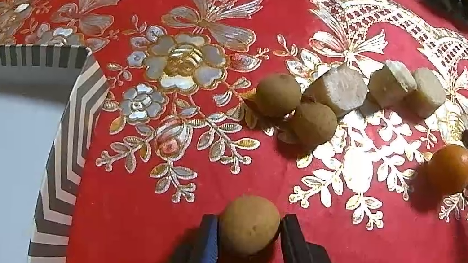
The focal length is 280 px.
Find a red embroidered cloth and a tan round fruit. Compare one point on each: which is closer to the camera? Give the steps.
Red embroidered cloth: pixel (183, 25), depth ~ 17.3 cm
Tan round fruit: pixel (251, 218), depth ~ 10.9 cm
Depths: 10.9 < 17.3
Closer: tan round fruit
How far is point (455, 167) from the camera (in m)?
0.131
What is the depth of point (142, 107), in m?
0.149
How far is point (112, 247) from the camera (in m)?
0.121
